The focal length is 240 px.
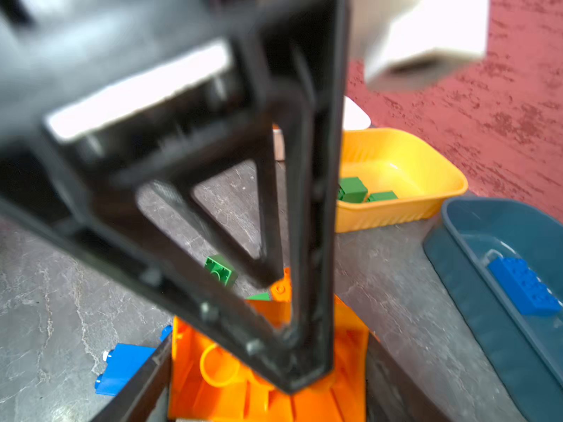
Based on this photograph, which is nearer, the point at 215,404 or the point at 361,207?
the point at 215,404

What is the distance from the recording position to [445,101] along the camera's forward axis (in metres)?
0.491

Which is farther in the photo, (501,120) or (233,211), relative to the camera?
(501,120)

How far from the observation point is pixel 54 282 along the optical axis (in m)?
0.235

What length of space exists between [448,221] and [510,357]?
0.422ft

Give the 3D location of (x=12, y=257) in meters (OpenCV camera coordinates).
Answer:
(-0.303, 0.049, 0.243)

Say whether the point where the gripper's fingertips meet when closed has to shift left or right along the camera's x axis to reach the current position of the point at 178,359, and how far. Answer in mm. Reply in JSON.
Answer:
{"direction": "left", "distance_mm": 22}

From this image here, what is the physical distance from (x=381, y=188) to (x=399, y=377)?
0.398 meters

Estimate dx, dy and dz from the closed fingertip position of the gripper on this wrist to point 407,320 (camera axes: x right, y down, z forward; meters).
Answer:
(0.148, 0.065, 0.185)

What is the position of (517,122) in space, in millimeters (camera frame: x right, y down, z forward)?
(380, -135, 415)

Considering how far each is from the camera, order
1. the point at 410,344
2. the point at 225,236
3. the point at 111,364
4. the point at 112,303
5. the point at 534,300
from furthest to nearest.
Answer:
the point at 534,300
the point at 410,344
the point at 112,303
the point at 111,364
the point at 225,236

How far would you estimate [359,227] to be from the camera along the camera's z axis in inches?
13.35

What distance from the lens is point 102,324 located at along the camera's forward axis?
219 mm

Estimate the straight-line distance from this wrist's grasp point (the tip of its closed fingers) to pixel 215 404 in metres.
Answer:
0.027

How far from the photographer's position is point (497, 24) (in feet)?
1.313

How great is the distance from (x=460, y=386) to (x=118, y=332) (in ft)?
1.083

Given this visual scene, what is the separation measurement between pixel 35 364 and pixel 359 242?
364 mm

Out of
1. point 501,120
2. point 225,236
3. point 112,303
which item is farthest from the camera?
point 501,120

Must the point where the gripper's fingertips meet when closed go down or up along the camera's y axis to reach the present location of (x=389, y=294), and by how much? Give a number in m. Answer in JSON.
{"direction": "down", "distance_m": 0.045}

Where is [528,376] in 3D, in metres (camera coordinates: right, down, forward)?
(0.209, 0.132, 0.224)

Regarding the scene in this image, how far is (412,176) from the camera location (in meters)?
0.445

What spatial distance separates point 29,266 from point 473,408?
1.524ft

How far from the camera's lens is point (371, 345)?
72 mm

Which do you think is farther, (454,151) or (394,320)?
(454,151)

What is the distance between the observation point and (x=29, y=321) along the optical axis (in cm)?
20.8

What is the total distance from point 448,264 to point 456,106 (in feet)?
1.091

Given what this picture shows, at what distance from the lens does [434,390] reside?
0.239 m
